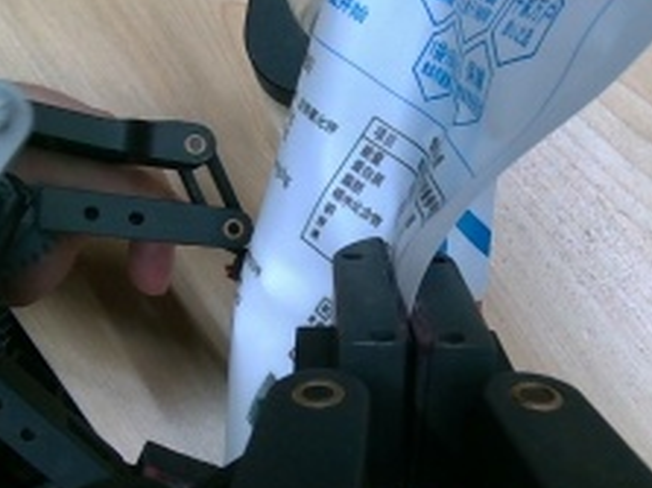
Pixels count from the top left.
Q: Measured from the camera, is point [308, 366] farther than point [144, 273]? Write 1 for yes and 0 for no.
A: 0
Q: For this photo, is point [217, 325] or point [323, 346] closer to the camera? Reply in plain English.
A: Point [217, 325] and point [323, 346] differ in depth, and the closer of them is point [323, 346].
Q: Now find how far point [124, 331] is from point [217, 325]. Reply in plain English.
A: As the crow flies, point [217, 325] to point [124, 331] is 4 cm.
